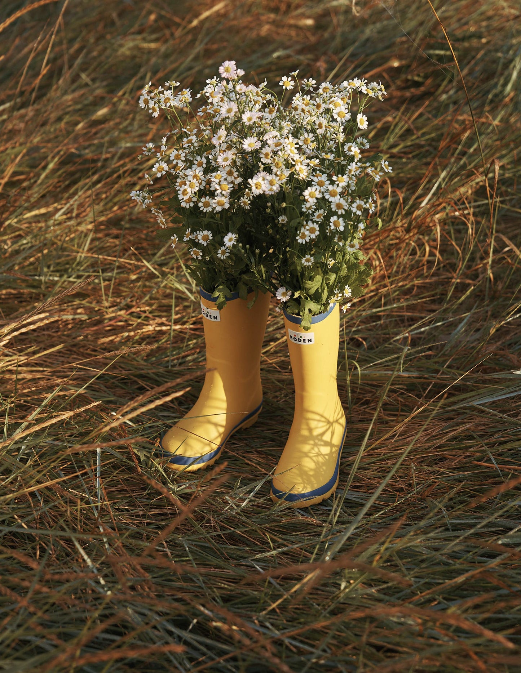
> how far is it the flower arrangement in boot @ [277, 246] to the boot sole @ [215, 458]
Around 26.1 cm.
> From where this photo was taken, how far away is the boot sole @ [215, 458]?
It's about 102.6 cm away.
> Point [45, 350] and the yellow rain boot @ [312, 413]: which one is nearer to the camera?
That would be the yellow rain boot @ [312, 413].
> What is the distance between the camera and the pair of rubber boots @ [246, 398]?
105.2 cm.
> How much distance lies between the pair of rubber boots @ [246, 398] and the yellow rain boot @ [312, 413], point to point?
Approximately 10.0 cm.
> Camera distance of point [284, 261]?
Somewhere near 92.1 cm.
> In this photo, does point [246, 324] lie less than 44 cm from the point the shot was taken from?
No.
